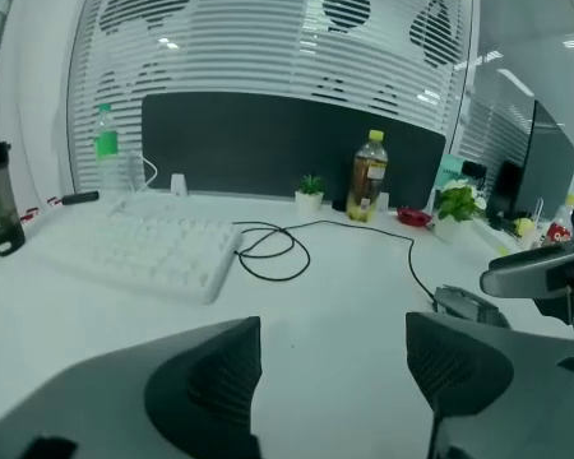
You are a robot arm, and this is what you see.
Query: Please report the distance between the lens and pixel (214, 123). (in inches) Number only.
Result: 15.7
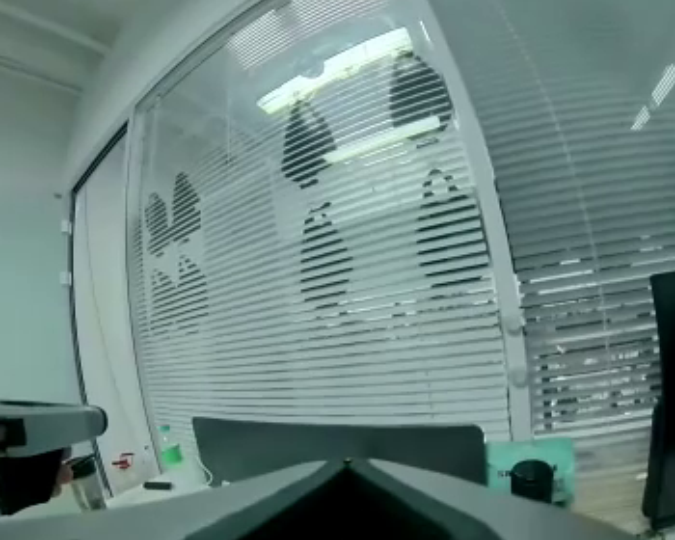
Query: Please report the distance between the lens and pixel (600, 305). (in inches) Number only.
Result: 15.5
